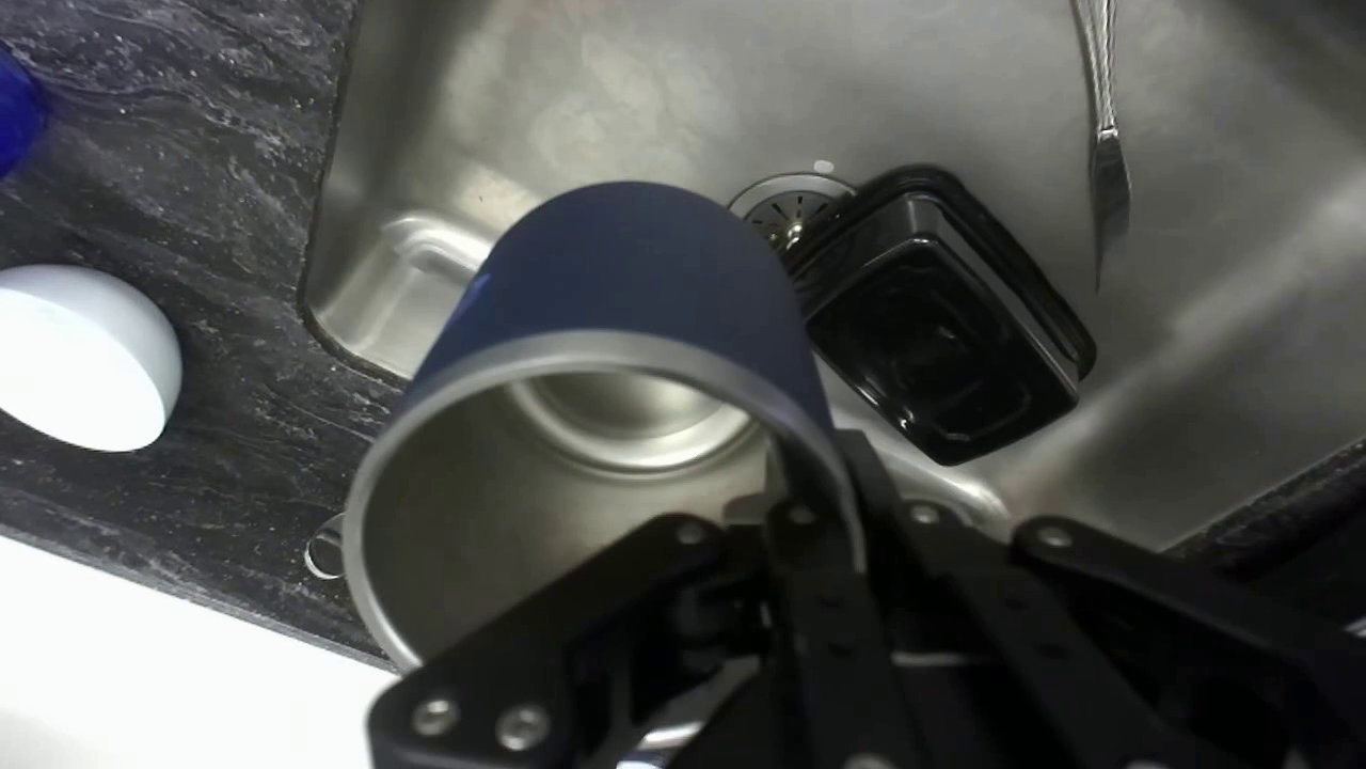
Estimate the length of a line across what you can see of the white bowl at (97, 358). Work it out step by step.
Actual span ≈ 10.7 cm
Opposite edges: (91, 269), (91, 449)
Apparent span = 449 − 269 = 180 px
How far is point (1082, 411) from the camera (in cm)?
57.7
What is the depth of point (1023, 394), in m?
0.533
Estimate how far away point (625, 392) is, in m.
0.221
